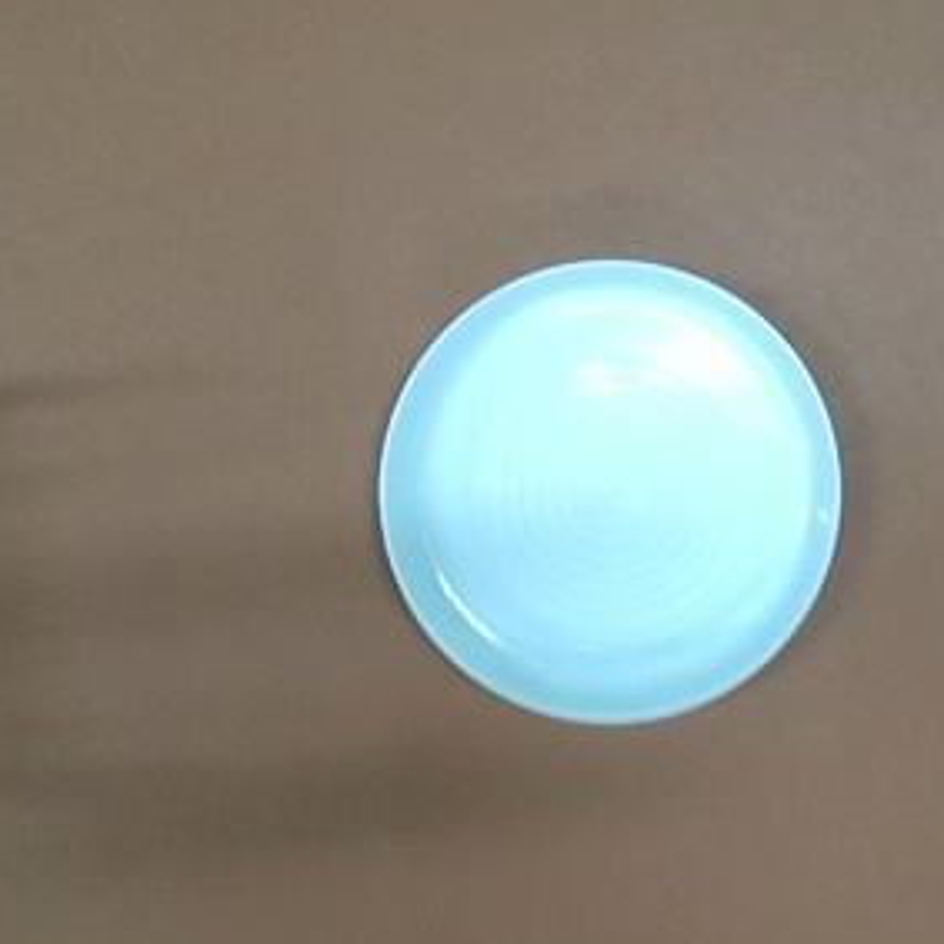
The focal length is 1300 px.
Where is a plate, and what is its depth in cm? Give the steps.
Pixel: (608, 458)
Edge pixels: (610, 261), (610, 722)
Size in pixels = 722 - 261 = 461 px
Physical size: about 18.4 cm
Depth = focal length * physical size / size in pixels = 1300 * 18.4 / 461 = 51.9 cm
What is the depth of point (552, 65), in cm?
49.8
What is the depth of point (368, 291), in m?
0.513
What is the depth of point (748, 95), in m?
0.498
